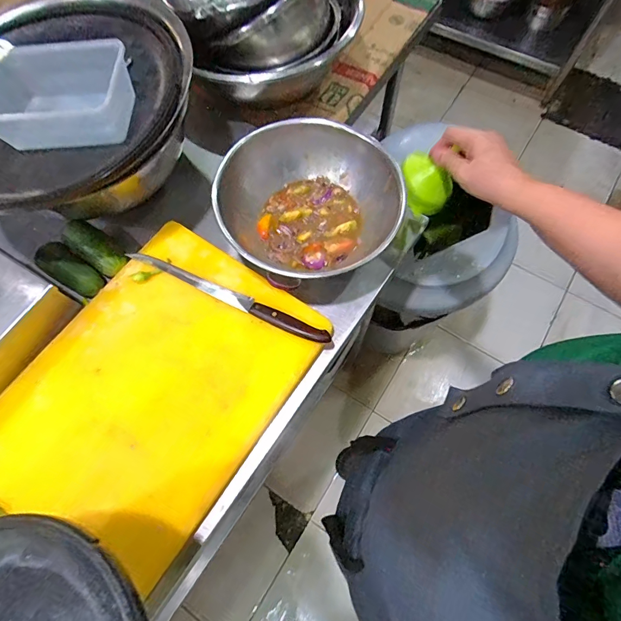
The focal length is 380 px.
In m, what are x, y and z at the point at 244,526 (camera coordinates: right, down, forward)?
(-0.234, 0.759, 1.338)

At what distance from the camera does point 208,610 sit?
3.988ft

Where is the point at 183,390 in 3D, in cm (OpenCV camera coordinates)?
(-17.3, 10.9, 52.0)

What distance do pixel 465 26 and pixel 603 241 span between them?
2.473m

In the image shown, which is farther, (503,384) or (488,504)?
(503,384)

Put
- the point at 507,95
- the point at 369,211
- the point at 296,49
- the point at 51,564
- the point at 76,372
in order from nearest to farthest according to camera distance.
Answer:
the point at 51,564 → the point at 76,372 → the point at 369,211 → the point at 296,49 → the point at 507,95

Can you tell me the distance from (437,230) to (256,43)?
0.566 meters

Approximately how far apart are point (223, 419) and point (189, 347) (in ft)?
0.366

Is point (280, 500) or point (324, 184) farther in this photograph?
point (280, 500)

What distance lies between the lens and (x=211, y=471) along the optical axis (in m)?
0.484

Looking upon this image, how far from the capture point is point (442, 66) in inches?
85.58

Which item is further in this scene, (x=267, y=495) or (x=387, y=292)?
(x=267, y=495)

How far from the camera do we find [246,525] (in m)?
1.338

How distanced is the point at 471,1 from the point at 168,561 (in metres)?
2.713

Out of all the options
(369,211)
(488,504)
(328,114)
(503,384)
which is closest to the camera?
(488,504)

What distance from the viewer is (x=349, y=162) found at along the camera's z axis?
1.963 feet

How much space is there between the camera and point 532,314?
1.019 m

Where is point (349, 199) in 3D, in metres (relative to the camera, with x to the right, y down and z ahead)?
(0.063, -0.177, 0.606)

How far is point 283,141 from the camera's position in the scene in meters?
0.586

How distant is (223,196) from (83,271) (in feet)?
0.780

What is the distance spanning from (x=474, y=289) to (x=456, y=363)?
0.710 metres

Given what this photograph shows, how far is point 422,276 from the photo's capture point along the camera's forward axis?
0.853 metres

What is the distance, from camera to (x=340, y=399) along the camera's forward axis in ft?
4.672
